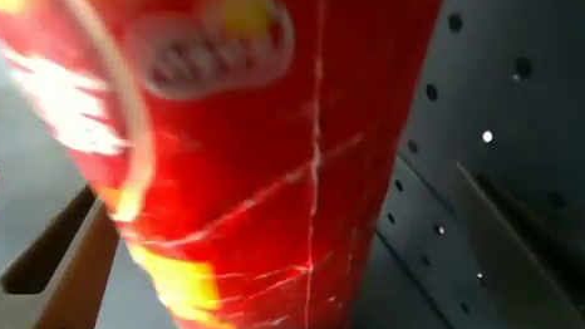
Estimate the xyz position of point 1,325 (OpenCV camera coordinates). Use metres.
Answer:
(-0.050, 0.028, 0.066)

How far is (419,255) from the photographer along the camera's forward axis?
0.186m

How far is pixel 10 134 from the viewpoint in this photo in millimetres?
288

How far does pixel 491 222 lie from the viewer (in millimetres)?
102

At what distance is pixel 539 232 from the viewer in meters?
0.094

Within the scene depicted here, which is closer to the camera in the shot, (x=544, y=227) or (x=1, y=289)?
(x=1, y=289)

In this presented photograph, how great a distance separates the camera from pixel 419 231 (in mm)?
179

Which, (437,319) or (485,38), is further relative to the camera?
(437,319)

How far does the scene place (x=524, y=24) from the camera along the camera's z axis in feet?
0.350

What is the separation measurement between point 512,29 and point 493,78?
14 millimetres

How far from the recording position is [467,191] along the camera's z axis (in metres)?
0.115

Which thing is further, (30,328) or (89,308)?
(89,308)

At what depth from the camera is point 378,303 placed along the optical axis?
194 millimetres

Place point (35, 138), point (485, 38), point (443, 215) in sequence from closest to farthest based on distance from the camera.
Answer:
point (485, 38)
point (443, 215)
point (35, 138)

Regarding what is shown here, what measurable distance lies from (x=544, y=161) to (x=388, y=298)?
10.6cm

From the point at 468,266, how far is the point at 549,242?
0.071m

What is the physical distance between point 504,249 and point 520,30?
5.5 centimetres

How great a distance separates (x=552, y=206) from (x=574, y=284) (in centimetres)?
3.9

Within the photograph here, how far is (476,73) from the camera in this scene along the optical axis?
125 millimetres

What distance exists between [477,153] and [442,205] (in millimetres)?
32

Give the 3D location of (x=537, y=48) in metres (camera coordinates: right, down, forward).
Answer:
(0.060, -0.028, 0.106)

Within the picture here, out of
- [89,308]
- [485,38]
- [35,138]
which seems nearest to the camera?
[89,308]

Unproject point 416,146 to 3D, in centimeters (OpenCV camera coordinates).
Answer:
(4.8, -0.7, 16.5)
